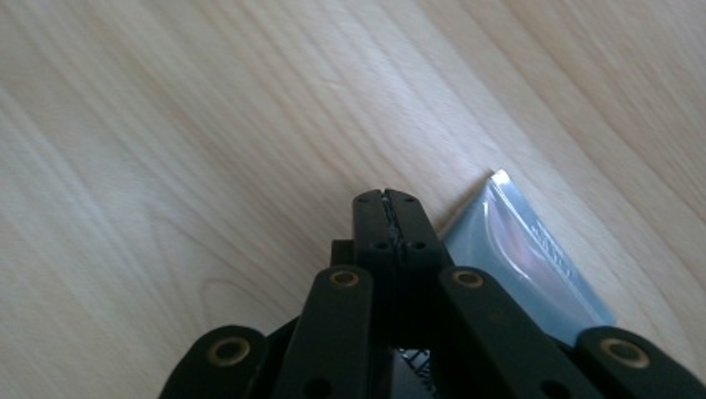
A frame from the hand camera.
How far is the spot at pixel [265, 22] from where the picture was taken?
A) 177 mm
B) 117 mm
B) 117 mm
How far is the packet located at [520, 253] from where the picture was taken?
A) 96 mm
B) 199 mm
A) 96 mm
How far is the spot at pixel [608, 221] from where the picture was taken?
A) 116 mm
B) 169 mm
A) 116 mm
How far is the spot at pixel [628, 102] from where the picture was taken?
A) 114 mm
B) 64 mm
A) 114 mm
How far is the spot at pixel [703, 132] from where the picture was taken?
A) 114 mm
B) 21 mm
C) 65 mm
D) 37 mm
A) 114 mm
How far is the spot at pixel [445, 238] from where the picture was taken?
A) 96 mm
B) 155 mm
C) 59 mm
A) 96 mm
